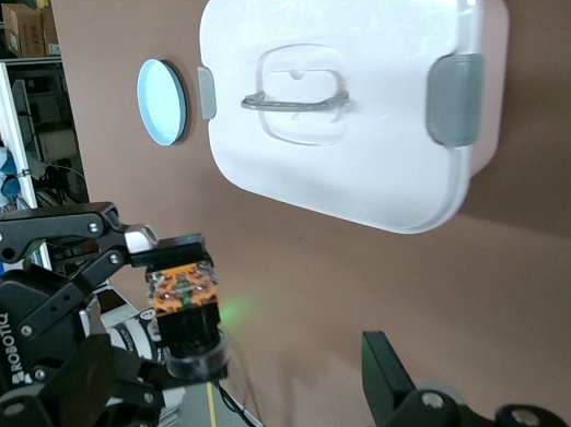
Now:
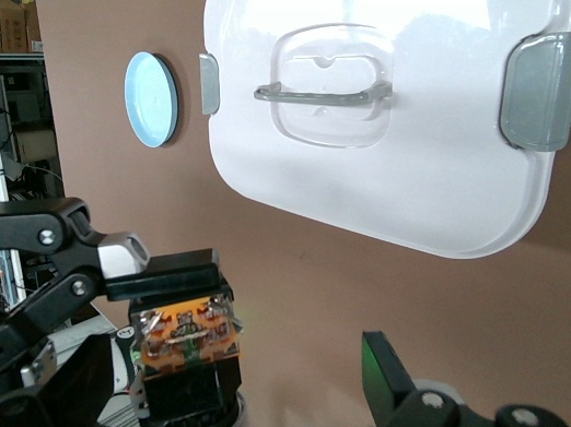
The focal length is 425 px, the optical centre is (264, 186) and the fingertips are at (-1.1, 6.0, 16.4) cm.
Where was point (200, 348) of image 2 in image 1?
[191, 296]
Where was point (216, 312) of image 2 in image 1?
[200, 273]
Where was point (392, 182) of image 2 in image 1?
[354, 173]
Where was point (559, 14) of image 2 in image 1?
[463, 40]
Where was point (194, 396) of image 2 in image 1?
[188, 327]
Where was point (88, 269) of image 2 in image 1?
[119, 247]
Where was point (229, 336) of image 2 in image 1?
[209, 289]
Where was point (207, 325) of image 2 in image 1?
[195, 282]
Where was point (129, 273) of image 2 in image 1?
[145, 249]
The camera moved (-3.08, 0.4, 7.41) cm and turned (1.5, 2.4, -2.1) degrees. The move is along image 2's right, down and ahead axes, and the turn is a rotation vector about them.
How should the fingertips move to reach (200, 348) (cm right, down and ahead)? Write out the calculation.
Same point in image 1: (191, 296)
Lens distortion: small
With the camera's turn undone = (191, 296) rotated by (-1.5, -2.4, 2.1) degrees = (168, 306)
Shift in y = 306 - 348 = -42 px
Pixels from centre = 306 - 186 = 120 px
Depth = (focal length * move down - pixels from centre * move ahead) / shift = (425 * 0.4 - 120 * 7.41) / (-42) = (170 - 889.2) / (-42) = -719.2 / (-42) = 17.1 cm
Right of the camera = (x - centre x) * depth / focal length = (200 - 264) * 17.1 / 425 = -2.6 cm
Down from the camera = (y - centre y) * depth / focal length = (348 - 186) * 17.1 / 425 = 6.5 cm
Offset = (right, down, depth) - fingertips = (-2.6, 6.5, 17.1) - (-1.1, 6.0, 16.4) = (-1.5, 0.5, 0.7) cm
Between the fingers? maybe
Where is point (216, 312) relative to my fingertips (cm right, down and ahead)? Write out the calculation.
Same point in image 1: (200, 273)
Lens distortion: small
With the camera's turn undone = (200, 273) rotated by (-1.5, -2.4, 2.1) degrees = (178, 283)
Shift in x = 178 - 216 = -38 px
Pixels from centre = 178 - 264 = -86 px
Depth = (focal length * move right - pixels from centre * move ahead) / shift = (425 * (-3.08) - (-86) * 7.41) / (-38) = (-1309 - (-637.26)) / (-38) = -671.74 / (-38) = 17.7 cm
Right of the camera = (x - centre x) * depth / focal length = (216 - 264) * 17.7 / 425 = -2.0 cm
Down from the camera = (y - centre y) * depth / focal length = (312 - 186) * 17.7 / 425 = 5.2 cm
Offset = (right, down, depth) - fingertips = (-2.0, 5.2, 17.7) - (-1.1, 6.0, 16.4) = (-0.9, -0.8, 1.3) cm
Between the fingers? maybe
